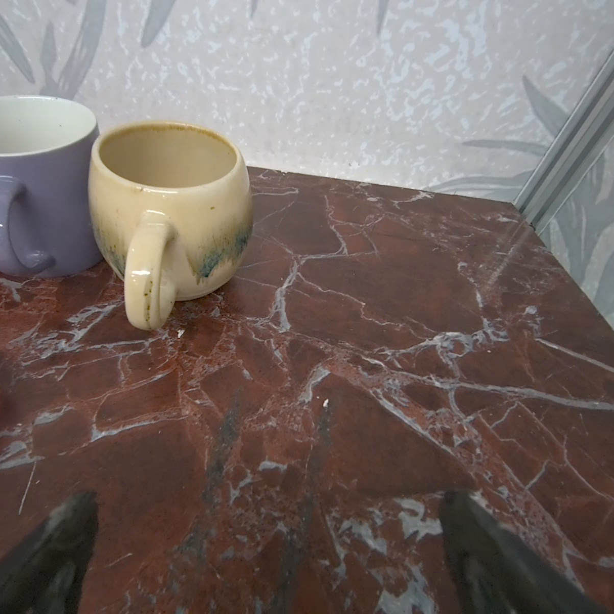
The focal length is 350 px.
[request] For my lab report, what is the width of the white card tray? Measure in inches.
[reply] I don't see a white card tray.
